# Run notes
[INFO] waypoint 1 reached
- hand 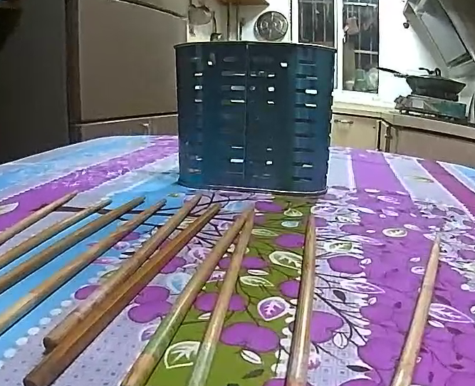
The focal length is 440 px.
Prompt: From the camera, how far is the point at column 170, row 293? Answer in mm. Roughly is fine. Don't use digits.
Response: two hundred two millimetres

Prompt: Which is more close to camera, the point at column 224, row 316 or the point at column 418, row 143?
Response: the point at column 224, row 316

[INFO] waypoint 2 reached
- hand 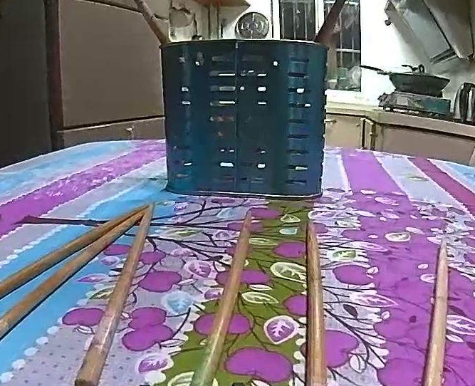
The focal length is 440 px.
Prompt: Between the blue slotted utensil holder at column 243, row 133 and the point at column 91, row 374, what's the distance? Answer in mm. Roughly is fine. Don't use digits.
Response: two hundred seventy-eight millimetres

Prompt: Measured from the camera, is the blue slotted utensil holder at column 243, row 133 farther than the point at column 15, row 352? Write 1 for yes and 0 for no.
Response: 1

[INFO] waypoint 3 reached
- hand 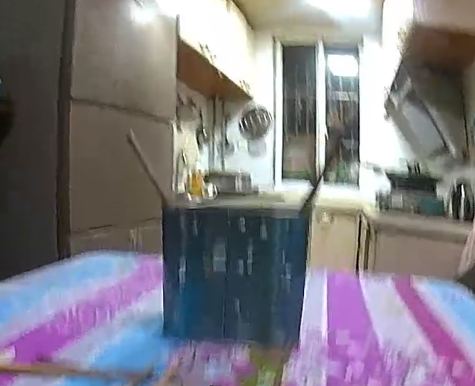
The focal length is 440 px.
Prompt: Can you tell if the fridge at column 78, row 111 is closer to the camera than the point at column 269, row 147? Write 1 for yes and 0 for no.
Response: 1

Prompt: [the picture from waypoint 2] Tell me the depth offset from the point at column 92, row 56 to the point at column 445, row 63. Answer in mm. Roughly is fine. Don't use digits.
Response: one thousand three hundred six millimetres

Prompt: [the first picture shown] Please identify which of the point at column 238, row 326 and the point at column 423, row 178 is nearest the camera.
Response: the point at column 238, row 326

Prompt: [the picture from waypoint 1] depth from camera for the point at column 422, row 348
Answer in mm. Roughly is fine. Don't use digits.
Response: one hundred sixty-one millimetres

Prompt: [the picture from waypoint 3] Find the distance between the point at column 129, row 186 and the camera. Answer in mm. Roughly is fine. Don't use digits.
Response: one thousand two hundred ninety-two millimetres

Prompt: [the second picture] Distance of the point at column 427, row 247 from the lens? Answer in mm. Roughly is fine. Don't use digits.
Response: two hundred seventy-eight millimetres

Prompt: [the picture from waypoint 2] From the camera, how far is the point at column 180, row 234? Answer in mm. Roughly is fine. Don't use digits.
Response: two hundred eighty-seven millimetres

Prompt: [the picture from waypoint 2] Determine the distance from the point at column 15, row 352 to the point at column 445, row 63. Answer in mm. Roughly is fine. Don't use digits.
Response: two thousand seven hundred fifty-three millimetres

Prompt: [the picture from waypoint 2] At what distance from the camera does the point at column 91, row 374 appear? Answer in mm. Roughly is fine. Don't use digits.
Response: one hundred thirty-one millimetres

